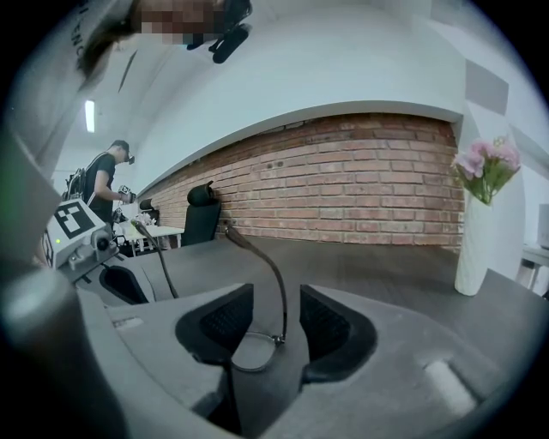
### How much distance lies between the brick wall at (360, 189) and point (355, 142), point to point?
Just about 10.2 inches.

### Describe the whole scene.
A gripper with two black fingers reaches over a dark tabletop, where a pair of glasses sits between its fingers. A white vase of pink flowers stands on the right, in front of a wall that is part brick and part white. In the background on the left, a person in dark clothes and a cap stands near a white table and a dark chair.

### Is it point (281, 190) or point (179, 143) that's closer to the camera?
Point (281, 190) is nearer.

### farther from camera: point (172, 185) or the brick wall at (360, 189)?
It's point (172, 185).

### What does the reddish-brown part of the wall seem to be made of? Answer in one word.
Brick

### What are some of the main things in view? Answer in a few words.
Gripper, glasses, table, vase of flowers, chair, person, wall

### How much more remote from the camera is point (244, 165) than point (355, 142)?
Around 12.1 inches, I think.

